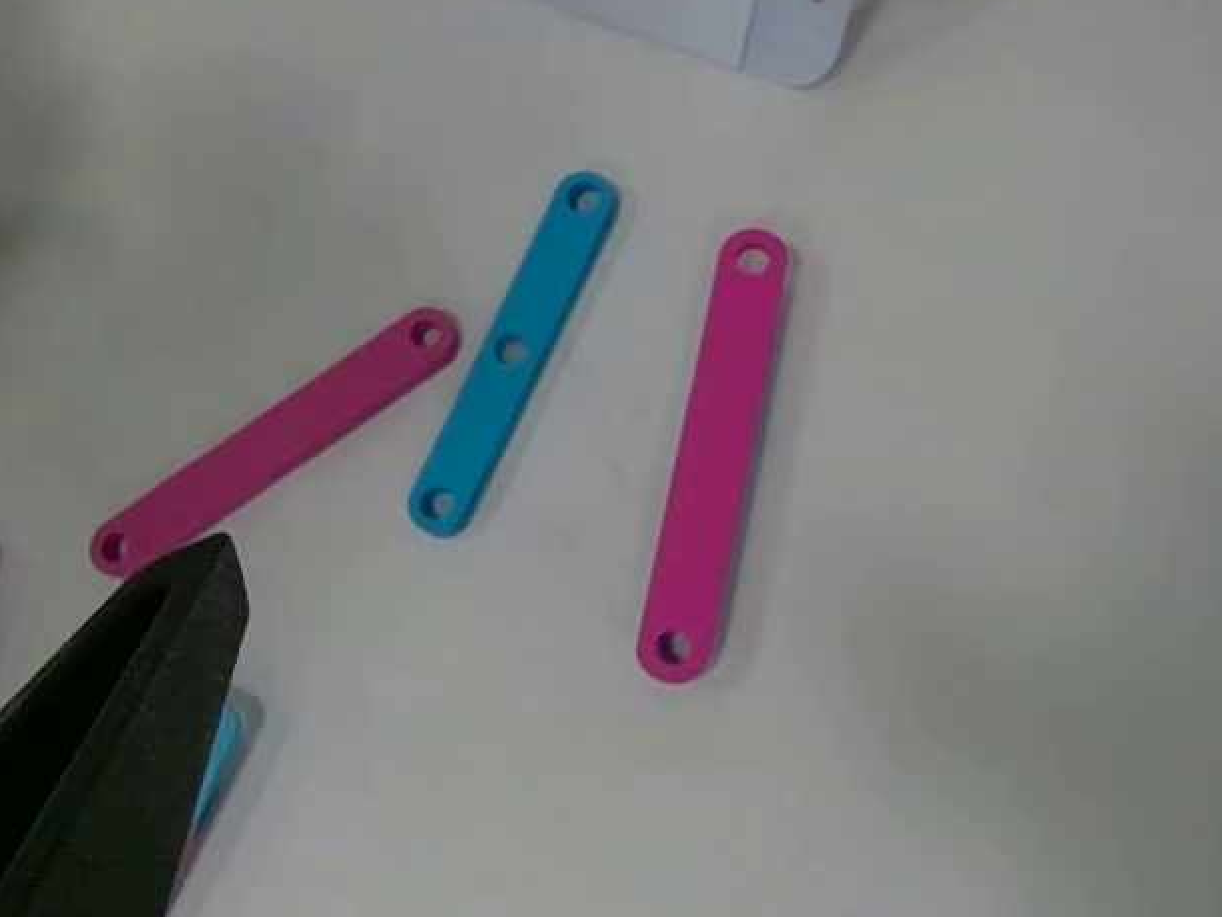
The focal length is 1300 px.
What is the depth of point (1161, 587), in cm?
34.6
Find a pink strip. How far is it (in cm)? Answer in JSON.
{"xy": [284, 437], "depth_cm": 38.8}
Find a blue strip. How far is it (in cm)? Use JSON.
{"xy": [567, 244], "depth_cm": 38.6}
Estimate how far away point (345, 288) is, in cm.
40.4
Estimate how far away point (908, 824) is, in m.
0.343
